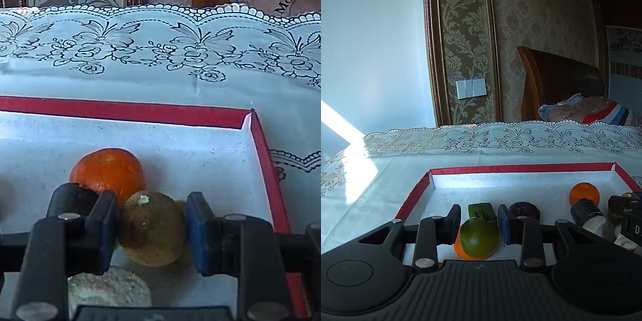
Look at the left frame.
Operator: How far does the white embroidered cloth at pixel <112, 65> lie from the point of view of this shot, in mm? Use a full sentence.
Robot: Along the camera's viewing axis, the white embroidered cloth at pixel <112, 65> is 408 millimeters out.
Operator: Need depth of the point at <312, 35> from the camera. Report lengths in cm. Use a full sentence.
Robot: The depth of the point at <312, 35> is 49.0 centimeters.
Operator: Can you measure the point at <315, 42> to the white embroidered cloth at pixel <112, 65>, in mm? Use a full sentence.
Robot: The point at <315, 42> and the white embroidered cloth at pixel <112, 65> are 274 millimeters apart.
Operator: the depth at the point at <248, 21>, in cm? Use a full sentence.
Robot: Looking through the camera, the point at <248, 21> is about 52.1 centimeters away.
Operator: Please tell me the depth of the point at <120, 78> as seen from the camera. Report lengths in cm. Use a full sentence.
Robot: From where the picture was taken, the point at <120, 78> is about 38.4 centimeters away.
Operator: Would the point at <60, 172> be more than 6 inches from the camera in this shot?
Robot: Yes.
